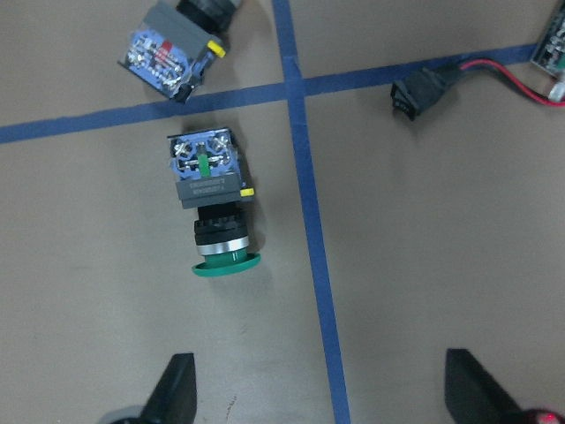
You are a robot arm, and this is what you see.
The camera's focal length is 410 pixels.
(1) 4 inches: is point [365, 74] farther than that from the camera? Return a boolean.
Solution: True
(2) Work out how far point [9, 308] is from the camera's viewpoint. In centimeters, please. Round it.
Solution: Estimated at 25 centimeters.
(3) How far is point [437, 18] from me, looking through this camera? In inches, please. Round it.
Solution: The camera is 9 inches from point [437, 18].
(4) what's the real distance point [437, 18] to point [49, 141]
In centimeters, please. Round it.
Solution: Somewhere around 23 centimeters.
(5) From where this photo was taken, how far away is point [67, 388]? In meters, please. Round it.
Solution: About 0.26 meters.
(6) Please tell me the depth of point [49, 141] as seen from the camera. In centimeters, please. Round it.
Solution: 23 centimeters from the camera.
